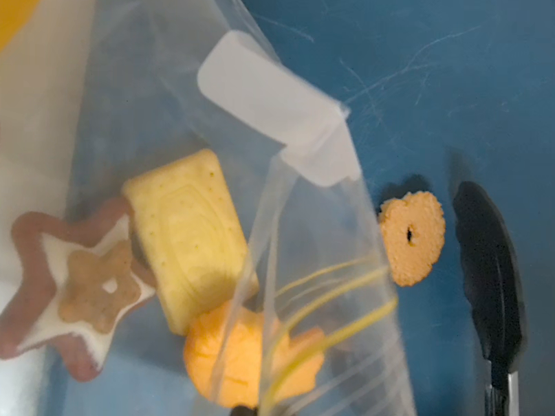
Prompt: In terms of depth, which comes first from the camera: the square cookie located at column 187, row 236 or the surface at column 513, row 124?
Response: The square cookie located at column 187, row 236.

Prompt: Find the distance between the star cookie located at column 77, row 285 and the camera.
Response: 15.1 cm.

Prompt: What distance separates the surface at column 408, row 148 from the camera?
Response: 21.7 cm.

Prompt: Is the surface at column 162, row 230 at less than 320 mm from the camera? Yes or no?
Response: Yes.

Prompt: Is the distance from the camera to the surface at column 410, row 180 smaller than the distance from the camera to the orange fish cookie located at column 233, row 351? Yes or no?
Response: No.

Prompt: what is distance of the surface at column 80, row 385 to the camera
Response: 15.9 cm.

